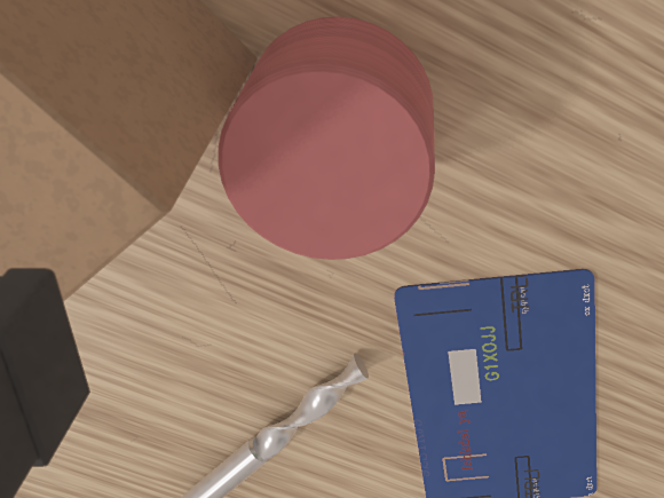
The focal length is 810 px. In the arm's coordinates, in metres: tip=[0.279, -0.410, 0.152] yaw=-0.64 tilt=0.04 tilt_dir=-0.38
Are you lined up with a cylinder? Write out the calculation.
Cylinder: pixel (331, 141)
Spot straight below the gripper: (398, 153)
Offset right in the image ~ -0.013 m
Offset up in the image ~ 0.003 m
Image right, in the arm's axes = (cos(yaw), sin(yaw)) = (cos(-0.64), sin(-0.64)) = (0.802, -0.597)
Image up, in the arm's axes = (-sin(yaw), cos(yaw)) = (0.597, 0.802)
Move = offset right * image right + offset up * image up = -0.013 * (0.802, -0.597) + 0.003 * (0.597, 0.802) = (-0.009, 0.010) m
Goal = tip + move = (0.279, -0.410) + (-0.009, 0.010) = (0.270, -0.400) m
Distance to move = sqrt((-0.009)**2 + 0.010**2) = 0.013 m
Lined up (within 0.02 m)? 0.013 < 0.02, so yes
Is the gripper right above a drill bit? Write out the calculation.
Drill bit: pixel (277, 435)
Spot straight below the gripper: (398, 153)
Offset right in the image ~ -0.040 m
Offset up in the image ~ -0.102 m
Image right, in the arm's axes = (cos(yaw), sin(yaw)) = (cos(-0.64), sin(-0.64)) = (0.802, -0.597)
Image up, in the arm's axes = (-sin(yaw), cos(yaw)) = (0.597, 0.802)
Move = offset right * image right + offset up * image up = -0.040 * (0.802, -0.597) + (-0.102) * (0.597, 0.802) = (-0.093, -0.058) m
Goal = tip + move = (0.279, -0.410) + (-0.093, -0.058) = (0.186, -0.468) m
Distance to move = sqrt((-0.093)**2 + (-0.058)**2) = 0.110 m
Lined up (within 0.02 m)? 0.110 >= 0.02, so no
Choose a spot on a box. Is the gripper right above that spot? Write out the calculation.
Box: pixel (83, 103)
Spot straight below the gripper: (398, 153)
Offset right in the image ~ -0.045 m
Offset up in the image ~ 0.024 m
Image right, in the arm's axes = (cos(yaw), sin(yaw)) = (cos(-0.64), sin(-0.64)) = (0.802, -0.597)
Image up, in the arm's axes = (-sin(yaw), cos(yaw)) = (0.597, 0.802)
Move = offset right * image right + offset up * image up = -0.045 * (0.802, -0.597) + 0.024 * (0.597, 0.802) = (-0.022, 0.046) m
Goal = tip + move = (0.279, -0.410) + (-0.022, 0.046) = (0.257, -0.364) m
Distance to move = sqrt((-0.022)**2 + 0.046**2) = 0.051 m
Lined up (within 0.02 m)? 0.051 >= 0.02, so no
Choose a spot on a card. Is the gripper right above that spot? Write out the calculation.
Card: pixel (503, 384)
Spot straight below the gripper: (398, 153)
Offset right in the image ~ 0.025 m
Offset up in the image ~ -0.089 m
Image right, in the arm's axes = (cos(yaw), sin(yaw)) = (cos(-0.64), sin(-0.64)) = (0.802, -0.597)
Image up, in the arm's axes = (-sin(yaw), cos(yaw)) = (0.597, 0.802)
Move = offset right * image right + offset up * image up = 0.025 * (0.802, -0.597) + (-0.089) * (0.597, 0.802) = (-0.033, -0.086) m
Goal = tip + move = (0.279, -0.410) + (-0.033, -0.086) = (0.246, -0.496) m
Distance to move = sqrt((-0.033)**2 + (-0.086)**2) = 0.092 m
Lined up (within 0.02 m)? 0.092 >= 0.02, so no
